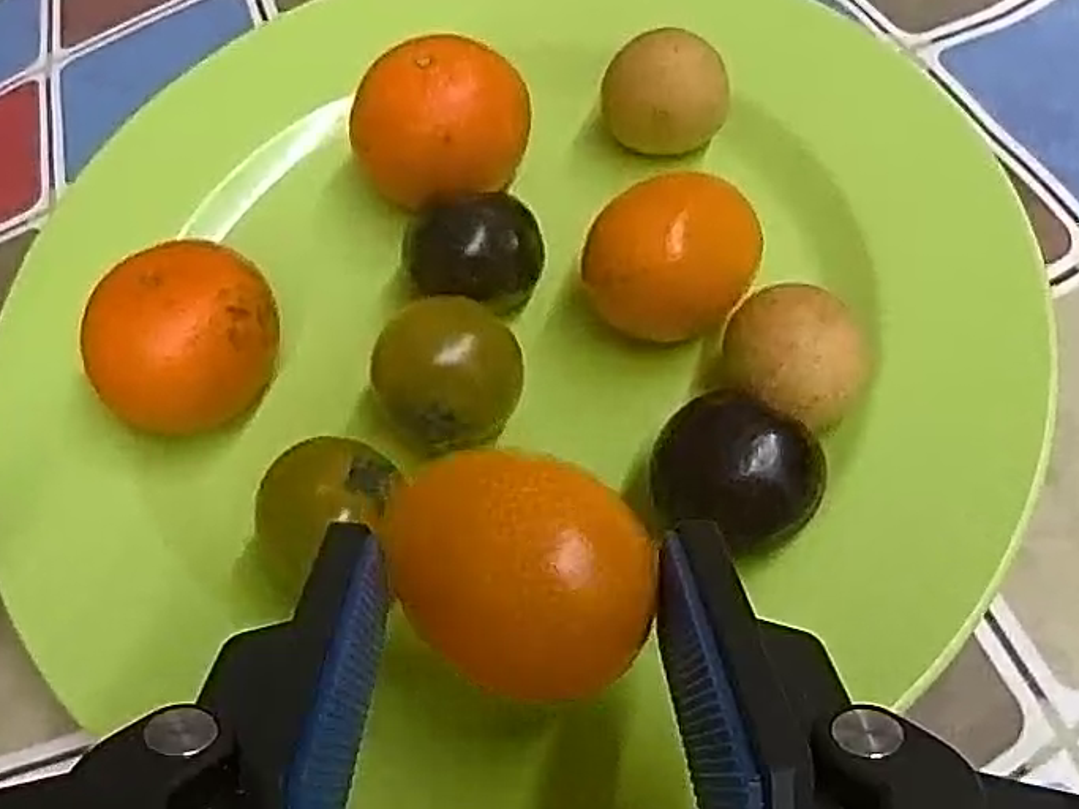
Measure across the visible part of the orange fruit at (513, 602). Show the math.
Actual size ≈ 3.1 cm
Opposite edges: (501, 694), (533, 454)
Apparent size = √((533 − 501)² + (694 − 454)²) = 242 px
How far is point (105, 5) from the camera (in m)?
0.319
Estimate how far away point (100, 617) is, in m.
0.158
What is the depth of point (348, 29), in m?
0.250
